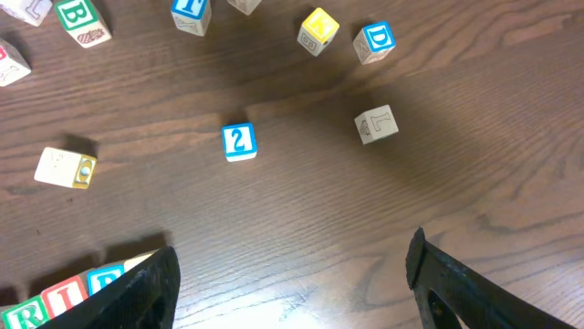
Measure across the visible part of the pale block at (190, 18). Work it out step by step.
Actual size ≈ 3.6 cm
Edges: (173, 18), (210, 18)
Apparent size = 210 − 173 = 37 px
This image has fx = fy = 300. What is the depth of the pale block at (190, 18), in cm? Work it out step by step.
Distance from the camera = focal length × actual size / apparent size = 300 × 3.6 / 37 = 29.2 cm
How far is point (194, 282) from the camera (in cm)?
28.4
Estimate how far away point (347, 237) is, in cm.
31.2
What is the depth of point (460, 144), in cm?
34.8
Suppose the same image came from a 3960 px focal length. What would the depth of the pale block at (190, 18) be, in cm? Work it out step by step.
Distance from the camera = focal length × actual size / apparent size = 3960 × 3.6 / 37 = 385.3 cm
